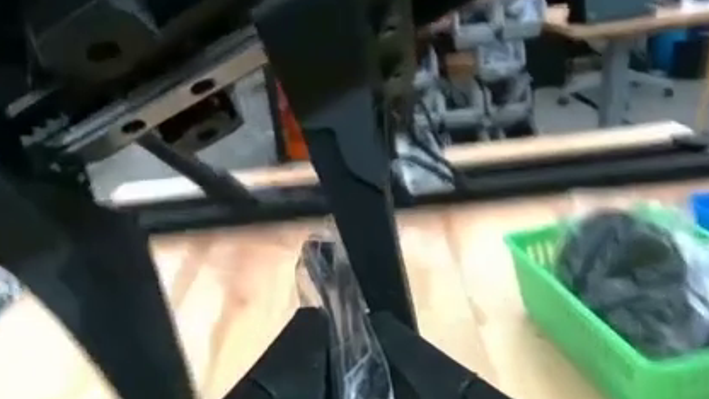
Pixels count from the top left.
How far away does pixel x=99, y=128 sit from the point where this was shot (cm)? 12.9 centimetres
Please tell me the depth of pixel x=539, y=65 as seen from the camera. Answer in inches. 126.8 inches
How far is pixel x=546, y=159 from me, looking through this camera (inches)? 24.7 inches
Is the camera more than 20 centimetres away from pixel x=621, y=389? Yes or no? yes
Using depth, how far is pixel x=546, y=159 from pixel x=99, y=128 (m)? 0.567 metres
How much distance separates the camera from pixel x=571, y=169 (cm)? 59.2 centimetres
